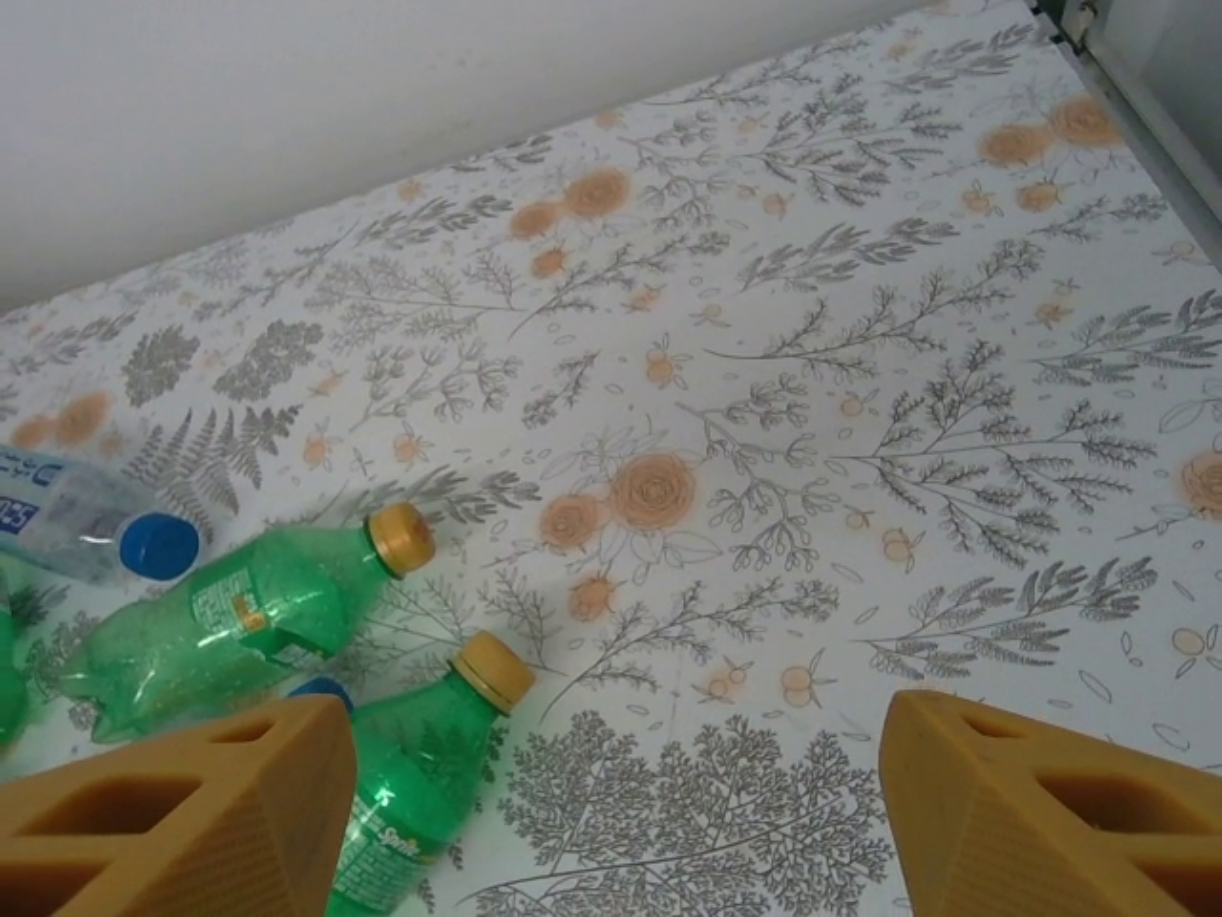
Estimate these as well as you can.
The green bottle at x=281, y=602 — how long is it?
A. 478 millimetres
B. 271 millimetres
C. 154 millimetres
C
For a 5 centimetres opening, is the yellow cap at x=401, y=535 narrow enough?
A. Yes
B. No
A
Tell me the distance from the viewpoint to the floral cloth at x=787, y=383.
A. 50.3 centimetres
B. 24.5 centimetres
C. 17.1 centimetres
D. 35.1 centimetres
D
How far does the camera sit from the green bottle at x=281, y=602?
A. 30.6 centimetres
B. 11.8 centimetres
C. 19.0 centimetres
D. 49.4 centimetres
A
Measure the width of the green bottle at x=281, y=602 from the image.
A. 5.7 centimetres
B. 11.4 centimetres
A
